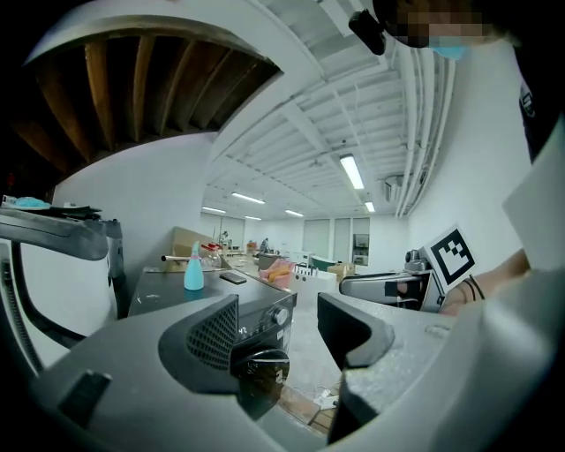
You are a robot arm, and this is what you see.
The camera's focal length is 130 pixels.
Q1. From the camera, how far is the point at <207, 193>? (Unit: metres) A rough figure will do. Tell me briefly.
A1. Around 4.5 metres.

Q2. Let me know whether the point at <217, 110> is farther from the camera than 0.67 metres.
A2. Yes.

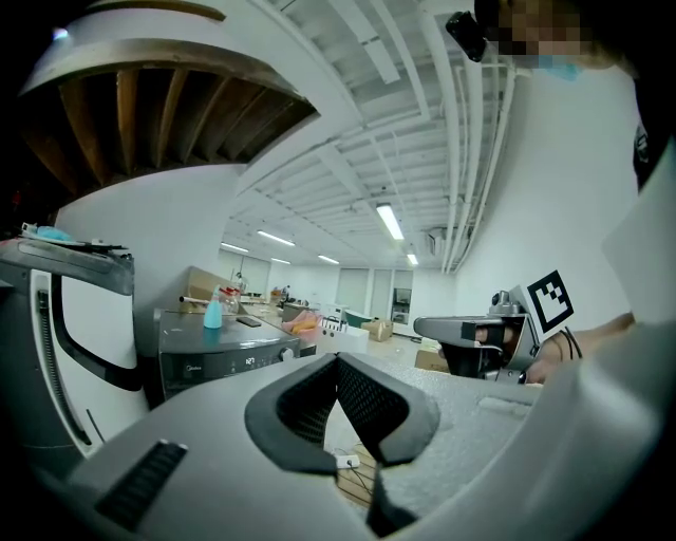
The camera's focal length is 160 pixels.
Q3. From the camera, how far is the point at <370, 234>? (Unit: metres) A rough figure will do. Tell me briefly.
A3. Around 3.9 metres.

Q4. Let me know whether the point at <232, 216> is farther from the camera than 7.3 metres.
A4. No.

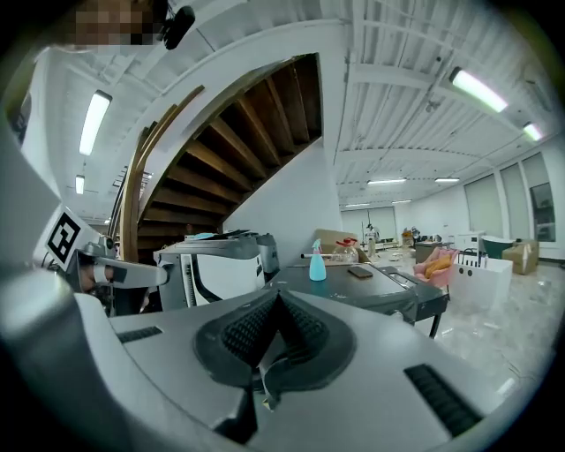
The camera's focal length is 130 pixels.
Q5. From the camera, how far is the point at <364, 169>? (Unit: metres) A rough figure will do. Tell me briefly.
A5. Around 3.1 metres.

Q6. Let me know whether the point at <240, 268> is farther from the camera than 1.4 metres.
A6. No.

